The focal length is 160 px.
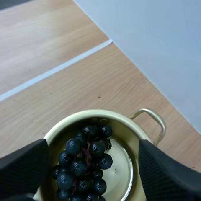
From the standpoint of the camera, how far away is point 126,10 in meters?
0.299

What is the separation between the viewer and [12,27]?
0.389m

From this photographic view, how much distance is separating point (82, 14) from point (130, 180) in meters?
0.407

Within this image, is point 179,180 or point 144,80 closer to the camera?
point 179,180

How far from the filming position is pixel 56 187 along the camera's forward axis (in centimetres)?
21.9

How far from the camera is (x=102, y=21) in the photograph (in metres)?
0.384

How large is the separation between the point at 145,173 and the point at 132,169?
186 mm

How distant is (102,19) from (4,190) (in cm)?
38.8

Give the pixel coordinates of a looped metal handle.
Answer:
(155,122)

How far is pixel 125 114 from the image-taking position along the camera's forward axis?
31.5 centimetres

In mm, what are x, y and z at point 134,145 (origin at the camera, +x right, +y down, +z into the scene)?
(54, 72, 254)

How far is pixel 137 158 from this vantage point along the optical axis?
0.262 metres

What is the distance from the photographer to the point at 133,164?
0.873ft

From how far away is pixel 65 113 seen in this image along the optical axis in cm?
30.9

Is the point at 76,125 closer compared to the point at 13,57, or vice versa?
the point at 76,125

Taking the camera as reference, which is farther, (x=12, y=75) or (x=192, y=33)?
(x=12, y=75)

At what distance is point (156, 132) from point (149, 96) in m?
0.078

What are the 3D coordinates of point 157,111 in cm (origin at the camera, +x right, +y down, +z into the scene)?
(11.5, 2.3, 32.1)
